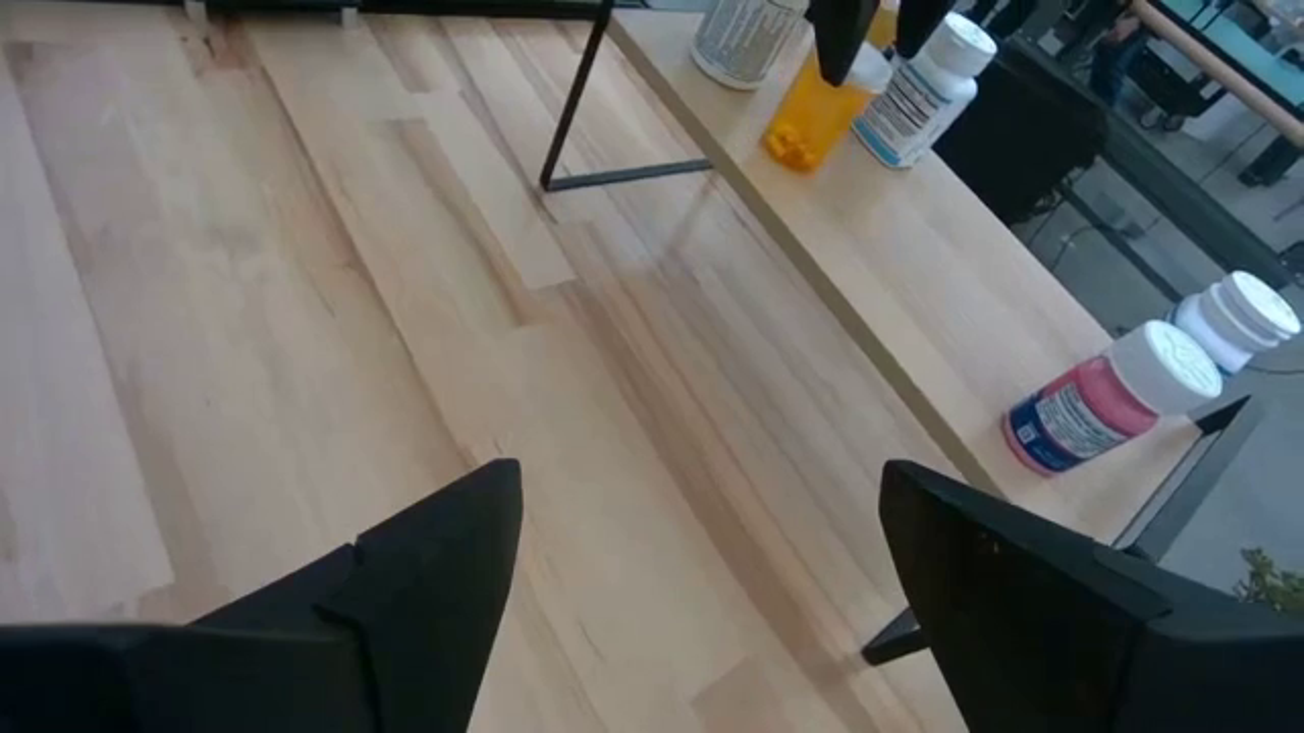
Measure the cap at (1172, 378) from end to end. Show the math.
Physical span ≈ 3.8 cm
Edges: (1135, 329), (1195, 409)
Span in pixels = sqrt((1195 - 1135)^2 + (409 - 329)^2) = 100 px
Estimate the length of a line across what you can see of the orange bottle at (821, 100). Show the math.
Physical span ≈ 4.0 cm
Edges: (795, 78), (851, 125)
Span in pixels = sqrt((851 - 795)^2 + (125 - 78)^2) = 73 px
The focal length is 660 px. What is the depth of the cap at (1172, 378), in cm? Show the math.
Distance from the camera = focal length * physical span / span in pixels = 660 * 3.8 / 100 = 25.1 cm
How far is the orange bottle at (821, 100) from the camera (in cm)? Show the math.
Distance from the camera = focal length * physical span / span in pixels = 660 * 4.0 / 73 = 36.2 cm
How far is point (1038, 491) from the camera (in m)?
0.307
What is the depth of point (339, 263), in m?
0.406
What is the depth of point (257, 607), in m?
0.059
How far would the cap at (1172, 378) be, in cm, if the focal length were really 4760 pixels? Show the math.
Distance from the camera = focal length * physical span / span in pixels = 4760 * 3.8 / 100 = 180.9 cm
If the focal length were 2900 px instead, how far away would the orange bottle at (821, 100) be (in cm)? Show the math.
Distance from the camera = focal length * physical span / span in pixels = 2900 * 4.0 / 73 = 158.9 cm
